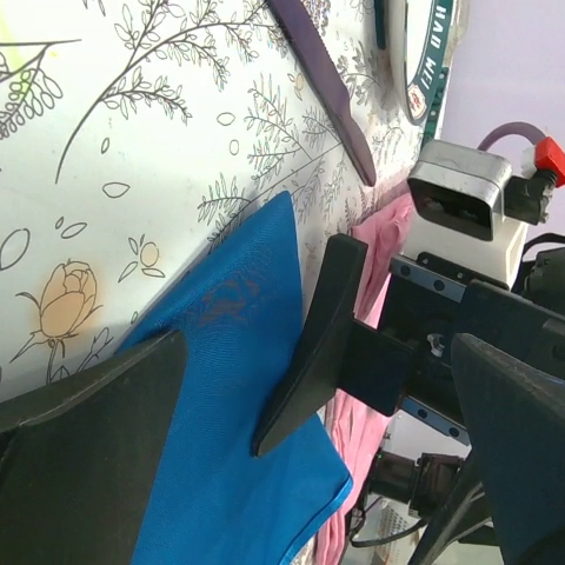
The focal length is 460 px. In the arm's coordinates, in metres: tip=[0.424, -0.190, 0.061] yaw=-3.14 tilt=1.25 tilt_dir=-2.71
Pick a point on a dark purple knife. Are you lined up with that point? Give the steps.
Dark purple knife: at (308, 38)
Going straight down, the gripper lands at: (209, 320)
Error right in the picture ≈ 0.092 m
Error up in the picture ≈ 0.090 m
Picture right, in the arm's axes = (cos(yaw), sin(yaw)) = (cos(-3.14), sin(-3.14)) = (-1.000, -0.002)
Picture up, in the arm's axes = (-sin(yaw), cos(yaw)) = (0.002, -1.000)
Move = error right × picture right + error up × picture up = 0.092 × (-1.000, -0.002) + 0.090 × (0.002, -1.000) = (-0.092, -0.090) m
Goal = tip + move = (0.424, -0.190) + (-0.092, -0.090) = (0.332, -0.280) m
Distance to move = √((-0.092)² + (-0.090)²) = 0.129 m
Lined up (within 0.02 m)? 0.129 ≥ 0.02, so no
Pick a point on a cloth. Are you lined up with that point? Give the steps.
Cloth: at (225, 506)
Going straight down, the gripper lands at: (209, 320)
Error right in the picture ≈ 0.004 m
Error up in the picture ≈ -0.106 m
Picture right, in the arm's axes = (cos(yaw), sin(yaw)) = (cos(-3.14), sin(-3.14)) = (-1.000, -0.002)
Picture up, in the arm's axes = (-sin(yaw), cos(yaw)) = (0.002, -1.000)
Move = error right × picture right + error up × picture up = 0.004 × (-1.000, -0.002) + (-0.106) × (0.002, -1.000) = (-0.004, 0.106) m
Goal = tip + move = (0.424, -0.190) + (-0.004, 0.106) = (0.420, -0.084) m
Distance to move = √((-0.004)² + 0.106²) = 0.106 m
Lined up (within 0.02 m)? 0.106 ≥ 0.02, so no
